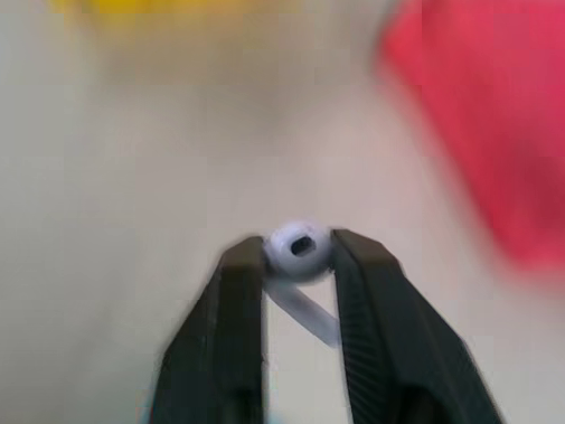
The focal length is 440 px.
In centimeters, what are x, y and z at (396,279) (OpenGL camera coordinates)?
(1.9, -1.1, -7.5)

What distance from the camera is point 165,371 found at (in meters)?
0.064

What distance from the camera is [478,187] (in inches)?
10.78

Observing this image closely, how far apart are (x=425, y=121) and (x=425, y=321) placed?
255 mm

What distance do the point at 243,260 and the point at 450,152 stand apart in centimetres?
24.1

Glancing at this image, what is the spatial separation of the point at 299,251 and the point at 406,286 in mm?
31

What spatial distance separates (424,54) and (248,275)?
26.5 centimetres

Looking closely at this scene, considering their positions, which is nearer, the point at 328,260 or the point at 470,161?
the point at 328,260

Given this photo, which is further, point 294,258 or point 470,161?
point 470,161

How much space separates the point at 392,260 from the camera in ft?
0.259

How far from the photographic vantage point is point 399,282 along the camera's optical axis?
74mm

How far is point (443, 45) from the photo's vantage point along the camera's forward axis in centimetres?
28.2

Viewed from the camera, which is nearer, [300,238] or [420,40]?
[300,238]

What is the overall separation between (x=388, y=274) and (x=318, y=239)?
25mm

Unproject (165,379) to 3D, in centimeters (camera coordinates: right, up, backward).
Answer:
(-1.7, -2.4, -6.3)

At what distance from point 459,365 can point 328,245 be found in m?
0.040

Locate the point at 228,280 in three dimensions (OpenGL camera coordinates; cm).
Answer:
(-0.9, -1.1, -7.4)

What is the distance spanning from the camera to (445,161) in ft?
0.946

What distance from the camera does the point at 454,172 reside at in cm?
28.6

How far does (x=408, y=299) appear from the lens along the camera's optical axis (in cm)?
7.1

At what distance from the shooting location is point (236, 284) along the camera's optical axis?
0.241 ft
